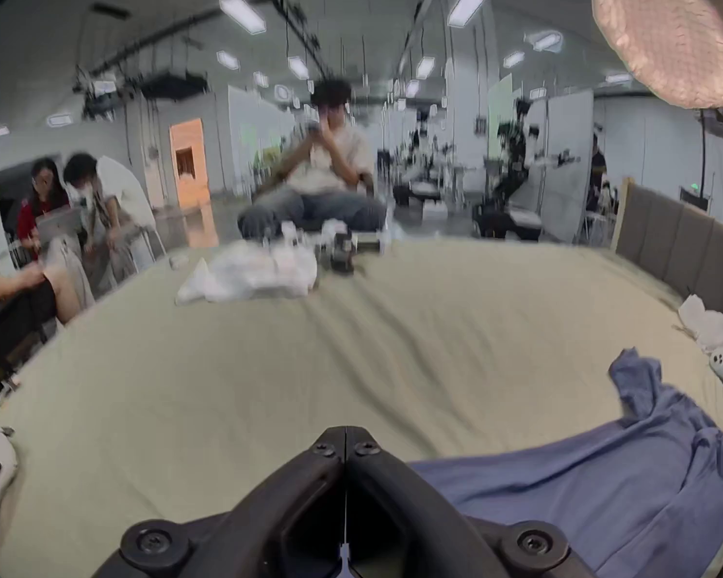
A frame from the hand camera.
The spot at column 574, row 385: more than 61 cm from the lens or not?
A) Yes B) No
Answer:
B
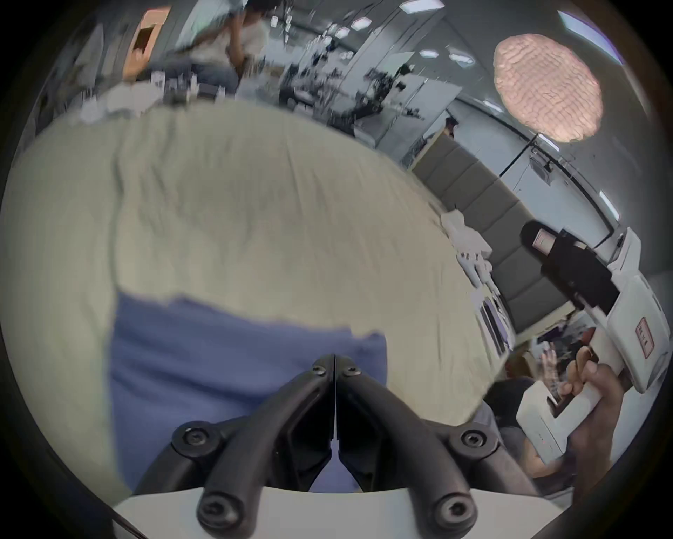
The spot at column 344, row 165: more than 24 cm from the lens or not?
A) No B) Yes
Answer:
B
